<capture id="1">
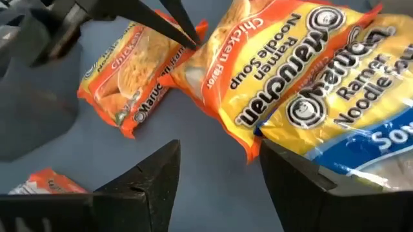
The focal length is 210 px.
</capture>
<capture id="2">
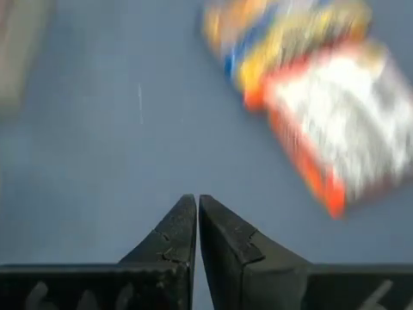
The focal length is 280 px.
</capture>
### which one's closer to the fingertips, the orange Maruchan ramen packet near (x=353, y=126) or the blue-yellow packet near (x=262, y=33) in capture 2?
The orange Maruchan ramen packet.

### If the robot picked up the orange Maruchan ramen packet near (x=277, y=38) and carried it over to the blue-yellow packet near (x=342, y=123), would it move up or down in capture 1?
Down.

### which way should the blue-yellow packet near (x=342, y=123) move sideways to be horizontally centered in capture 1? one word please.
Left.

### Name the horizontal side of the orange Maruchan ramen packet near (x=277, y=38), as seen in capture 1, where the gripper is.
Left.

